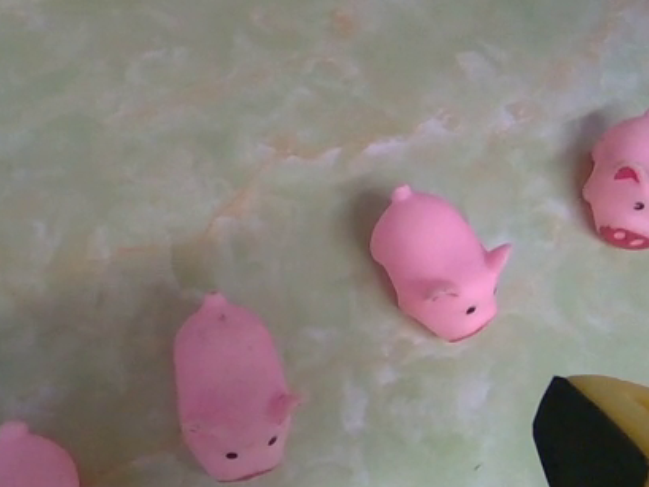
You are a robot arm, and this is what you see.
<question>Moving left or right — which one takes the gripper toward the toy?
A: right
B: left</question>
<answer>A</answer>
<question>Picture the gripper moving 21 millimeters forward the way it points: would its fingertips end up past the corner pig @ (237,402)?
A: No
B: Yes</question>
<answer>A</answer>
<question>in this photo, which way does the toy have to slide to end up at the corner pig: right or left?
A: left
B: right</question>
<answer>A</answer>
<question>Picture the gripper moving 100 millimeters forward the way it points: would its fingertips end up short of the toy?
A: Yes
B: No</question>
<answer>B</answer>
<question>Should the gripper be moved down or up in the picture so that it moves away from the corner pig?
A: down
B: up</question>
<answer>B</answer>
<question>To get to the toy, does the corner pig need to travel up or down in the frame?
A: down
B: up</question>
<answer>B</answer>
